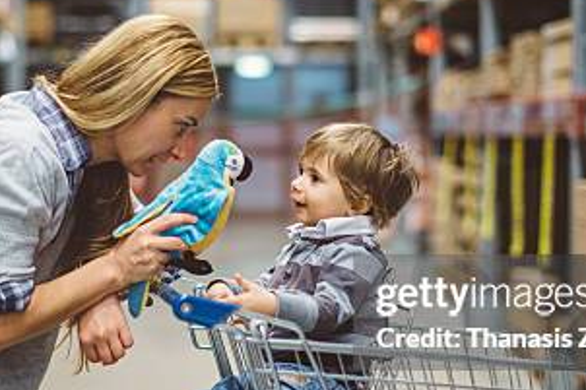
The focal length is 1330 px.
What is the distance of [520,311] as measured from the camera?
3.25 metres

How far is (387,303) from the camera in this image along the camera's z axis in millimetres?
2775

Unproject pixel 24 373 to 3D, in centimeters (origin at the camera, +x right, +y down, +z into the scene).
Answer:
(-42, 28, 205)

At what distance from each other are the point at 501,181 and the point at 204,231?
6.29 meters

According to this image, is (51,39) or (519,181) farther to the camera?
(51,39)

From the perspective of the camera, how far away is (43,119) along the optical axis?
79.1 inches

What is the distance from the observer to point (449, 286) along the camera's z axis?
3.35 m

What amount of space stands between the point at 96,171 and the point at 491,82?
5.88 m

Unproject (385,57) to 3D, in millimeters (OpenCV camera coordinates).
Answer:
(984, -1472, 14223)

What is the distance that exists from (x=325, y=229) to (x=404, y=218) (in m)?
9.58

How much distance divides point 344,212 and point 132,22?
0.75m

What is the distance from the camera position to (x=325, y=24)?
15.0 metres

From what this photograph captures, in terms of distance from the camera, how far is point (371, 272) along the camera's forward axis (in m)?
2.51

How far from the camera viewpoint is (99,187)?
215 cm

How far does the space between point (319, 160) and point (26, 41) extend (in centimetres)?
1185

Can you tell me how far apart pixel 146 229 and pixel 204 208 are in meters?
0.10

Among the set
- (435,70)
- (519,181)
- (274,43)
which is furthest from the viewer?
(274,43)

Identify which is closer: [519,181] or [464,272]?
[464,272]

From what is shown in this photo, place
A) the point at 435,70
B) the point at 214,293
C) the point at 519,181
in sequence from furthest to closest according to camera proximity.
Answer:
the point at 435,70
the point at 519,181
the point at 214,293

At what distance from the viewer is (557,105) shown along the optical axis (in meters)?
5.99

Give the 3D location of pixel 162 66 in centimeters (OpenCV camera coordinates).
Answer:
(-20, -19, 199)

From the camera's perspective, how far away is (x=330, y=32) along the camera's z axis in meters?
14.7

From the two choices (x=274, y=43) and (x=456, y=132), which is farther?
(x=274, y=43)
